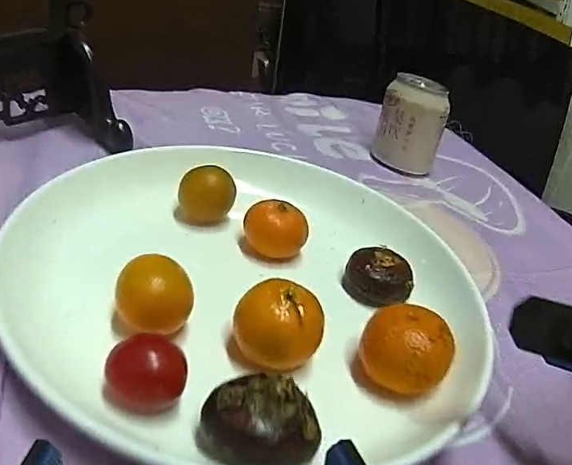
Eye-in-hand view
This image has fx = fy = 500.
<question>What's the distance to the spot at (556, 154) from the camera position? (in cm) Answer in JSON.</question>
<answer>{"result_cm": 152.0}</answer>
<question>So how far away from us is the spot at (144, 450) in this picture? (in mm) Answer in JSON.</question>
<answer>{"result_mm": 138}</answer>
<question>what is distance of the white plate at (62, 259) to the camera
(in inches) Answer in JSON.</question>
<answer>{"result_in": 9.6}</answer>
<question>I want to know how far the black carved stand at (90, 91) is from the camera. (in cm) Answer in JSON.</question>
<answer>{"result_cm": 38.5}</answer>
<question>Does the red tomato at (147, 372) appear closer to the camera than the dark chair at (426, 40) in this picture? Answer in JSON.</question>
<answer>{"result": true}</answer>
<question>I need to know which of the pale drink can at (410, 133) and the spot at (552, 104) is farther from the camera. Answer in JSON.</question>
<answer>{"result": "spot at (552, 104)"}</answer>
